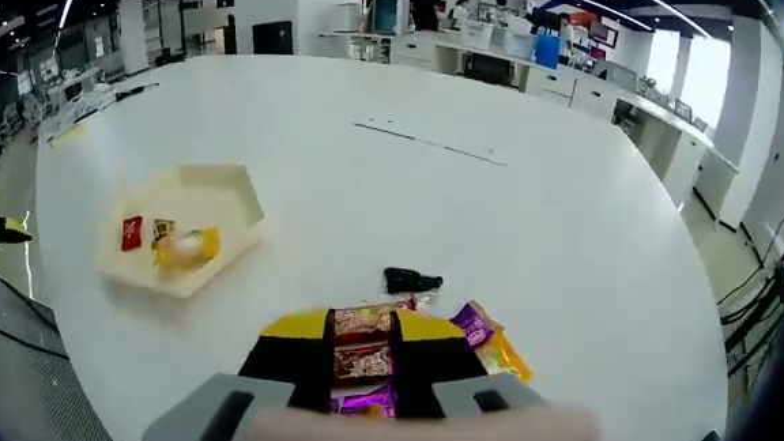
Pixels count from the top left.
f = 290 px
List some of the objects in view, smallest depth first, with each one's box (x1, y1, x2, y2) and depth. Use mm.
- purple candy wrapper: [339, 384, 395, 418]; 146 mm
- yellow snack packet: [475, 329, 532, 382]; 170 mm
- red candy packet: [333, 343, 391, 382]; 171 mm
- red candy packet: [333, 299, 415, 346]; 199 mm
- purple candy wrapper: [449, 304, 494, 350]; 200 mm
- yellow wrapped snack: [154, 227, 220, 270]; 231 mm
- red candy packet: [121, 215, 143, 252]; 252 mm
- beige hexagonal tray: [97, 165, 264, 298]; 330 mm
- blue bin: [535, 34, 559, 69]; 1764 mm
- black monitor: [252, 20, 294, 54]; 2517 mm
- black monitor: [527, 8, 561, 34]; 4175 mm

